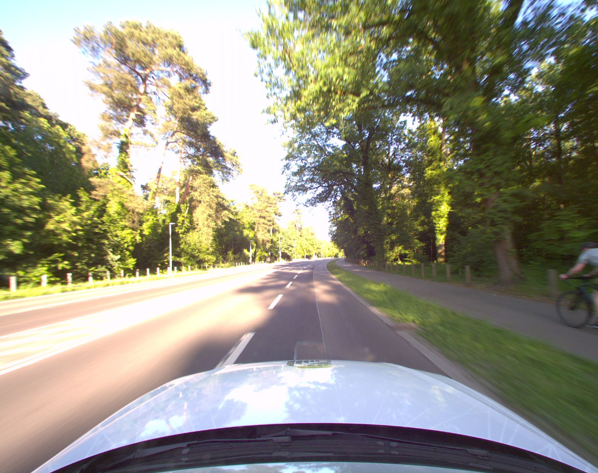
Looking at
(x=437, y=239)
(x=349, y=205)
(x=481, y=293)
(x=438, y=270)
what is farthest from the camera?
(x=349, y=205)

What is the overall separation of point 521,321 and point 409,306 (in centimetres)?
238

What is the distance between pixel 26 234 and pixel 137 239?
8821 mm

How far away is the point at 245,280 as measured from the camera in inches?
728

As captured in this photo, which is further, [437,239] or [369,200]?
[369,200]

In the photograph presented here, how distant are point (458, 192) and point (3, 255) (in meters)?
21.7

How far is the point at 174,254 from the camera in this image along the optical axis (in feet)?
107

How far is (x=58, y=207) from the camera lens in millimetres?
18332

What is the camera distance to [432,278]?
587 inches

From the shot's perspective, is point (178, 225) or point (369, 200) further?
point (178, 225)

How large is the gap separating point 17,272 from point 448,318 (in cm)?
2148

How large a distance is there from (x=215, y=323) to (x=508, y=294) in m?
9.30

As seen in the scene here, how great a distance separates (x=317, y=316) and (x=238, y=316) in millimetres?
2035

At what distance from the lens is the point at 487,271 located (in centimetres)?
1346

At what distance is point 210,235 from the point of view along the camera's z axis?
34.8 m

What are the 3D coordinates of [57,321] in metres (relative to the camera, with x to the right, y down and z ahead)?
(-6.04, 2.11, 6.88)

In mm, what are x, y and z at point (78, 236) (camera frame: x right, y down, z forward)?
(-15321, 52, 19497)

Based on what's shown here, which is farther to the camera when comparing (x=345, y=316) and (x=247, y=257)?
(x=247, y=257)

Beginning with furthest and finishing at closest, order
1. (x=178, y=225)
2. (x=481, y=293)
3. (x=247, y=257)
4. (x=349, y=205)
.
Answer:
(x=247, y=257), (x=349, y=205), (x=178, y=225), (x=481, y=293)

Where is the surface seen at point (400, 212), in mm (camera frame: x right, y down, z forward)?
(11350, -2578, 30632)

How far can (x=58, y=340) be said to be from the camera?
16.9ft

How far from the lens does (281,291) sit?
12.1 meters

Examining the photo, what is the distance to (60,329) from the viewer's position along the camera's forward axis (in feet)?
19.6
